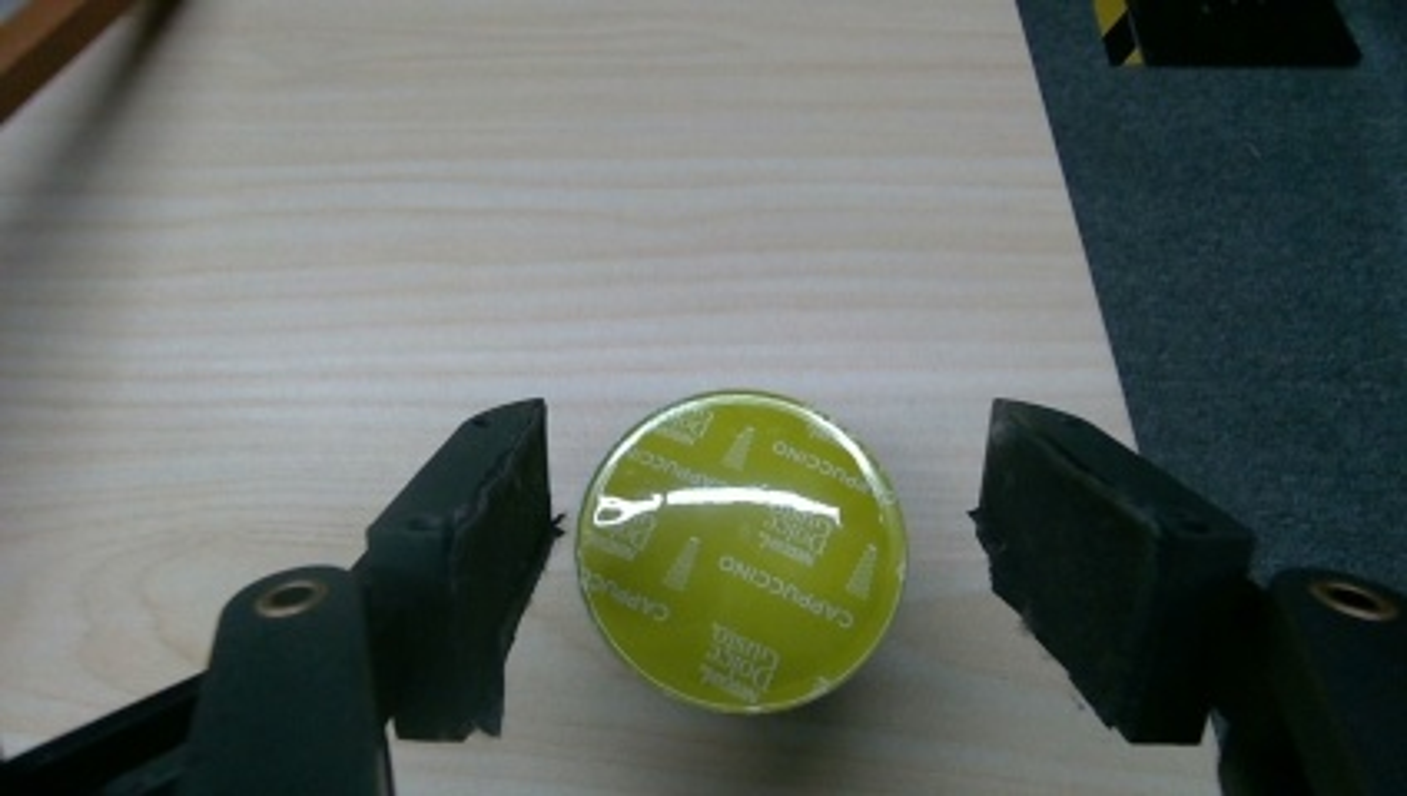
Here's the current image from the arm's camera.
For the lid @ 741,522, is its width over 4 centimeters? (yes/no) yes
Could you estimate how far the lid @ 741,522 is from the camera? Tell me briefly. That's 11.6 centimeters.
